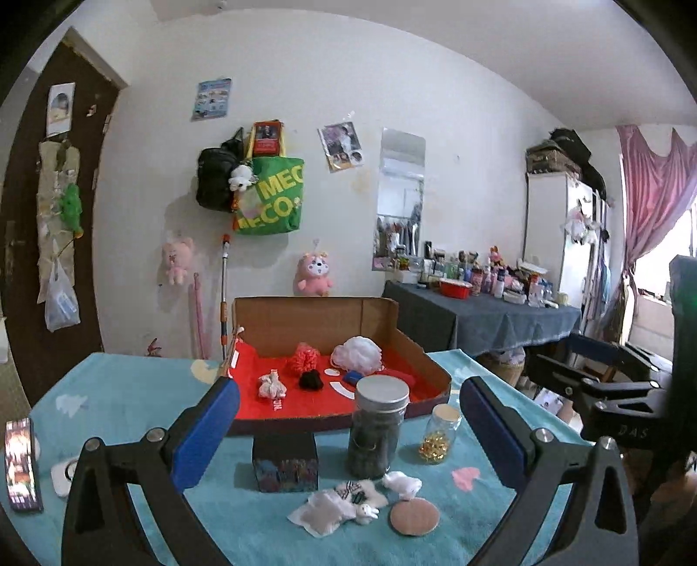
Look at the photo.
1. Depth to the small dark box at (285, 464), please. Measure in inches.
9.0 in
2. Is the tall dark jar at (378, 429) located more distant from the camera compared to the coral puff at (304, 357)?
no
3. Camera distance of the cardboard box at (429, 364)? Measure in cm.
46.5 cm
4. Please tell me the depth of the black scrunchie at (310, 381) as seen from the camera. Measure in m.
0.452 m
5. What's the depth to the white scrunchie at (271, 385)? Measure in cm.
40.4 cm
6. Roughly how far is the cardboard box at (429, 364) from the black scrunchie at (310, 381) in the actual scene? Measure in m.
0.217 m
